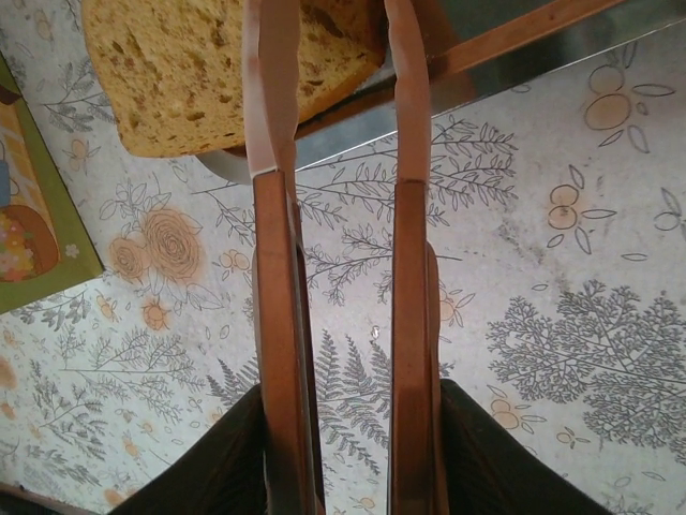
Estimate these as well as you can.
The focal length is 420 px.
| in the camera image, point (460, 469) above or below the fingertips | below |
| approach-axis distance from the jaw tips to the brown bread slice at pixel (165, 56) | 10.1 cm |
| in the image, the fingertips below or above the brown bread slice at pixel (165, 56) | below |
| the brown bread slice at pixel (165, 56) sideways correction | 6.9 cm to the left |
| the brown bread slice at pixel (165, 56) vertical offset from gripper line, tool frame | 7.0 cm up |
